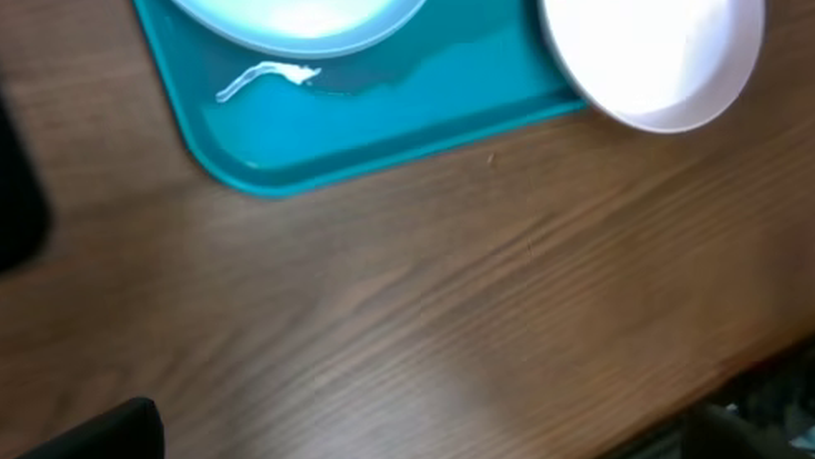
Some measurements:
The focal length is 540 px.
Seen from the gripper's frame, the fingertips reach the turquoise tray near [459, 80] by moving 0.024 meters to the right, 0.010 meters up and 0.285 meters forward.
